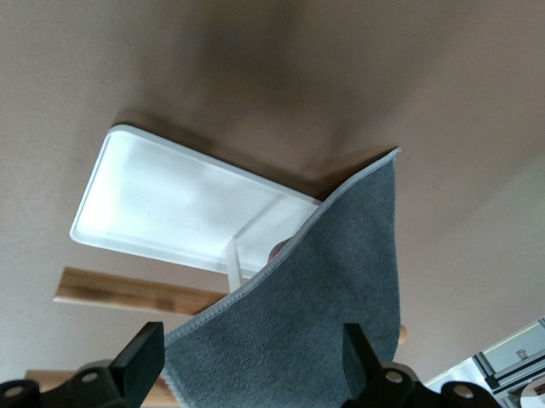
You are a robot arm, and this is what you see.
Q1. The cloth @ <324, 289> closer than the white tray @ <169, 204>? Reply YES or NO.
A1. YES

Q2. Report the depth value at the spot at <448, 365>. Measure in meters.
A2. 0.710 m

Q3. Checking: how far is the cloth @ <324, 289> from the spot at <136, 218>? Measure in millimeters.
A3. 149 mm

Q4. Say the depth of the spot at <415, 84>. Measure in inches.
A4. 9.0 in

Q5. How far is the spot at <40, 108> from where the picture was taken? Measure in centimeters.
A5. 18.6 cm

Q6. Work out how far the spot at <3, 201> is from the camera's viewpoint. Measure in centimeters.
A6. 22.1 cm

